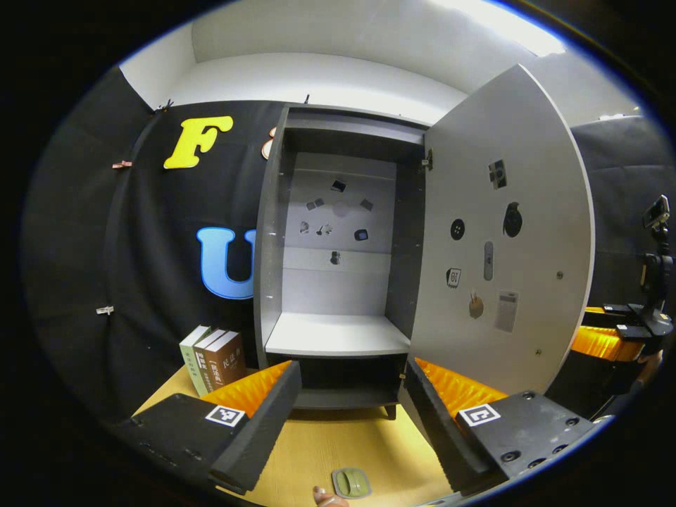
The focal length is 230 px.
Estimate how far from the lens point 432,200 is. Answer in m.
0.453 m
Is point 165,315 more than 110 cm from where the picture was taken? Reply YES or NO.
NO
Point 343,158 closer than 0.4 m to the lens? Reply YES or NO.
NO
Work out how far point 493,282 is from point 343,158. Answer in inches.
27.3 in
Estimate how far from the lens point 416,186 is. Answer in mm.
564 mm
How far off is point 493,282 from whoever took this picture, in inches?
9.8 in
